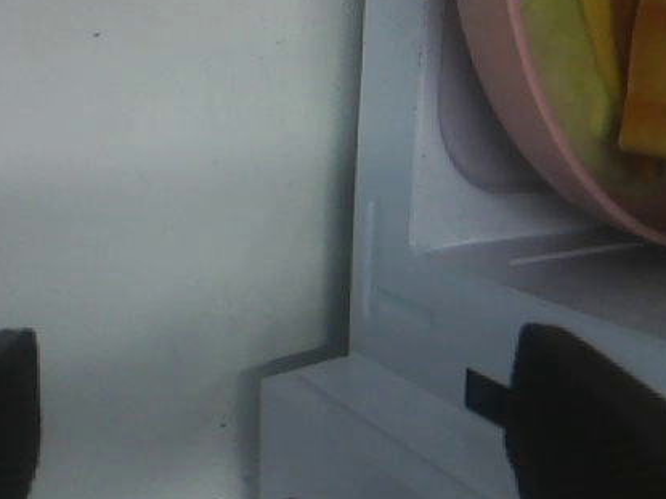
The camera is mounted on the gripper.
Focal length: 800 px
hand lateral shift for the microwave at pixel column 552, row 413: Right by 4 centimetres.
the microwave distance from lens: 11 centimetres.
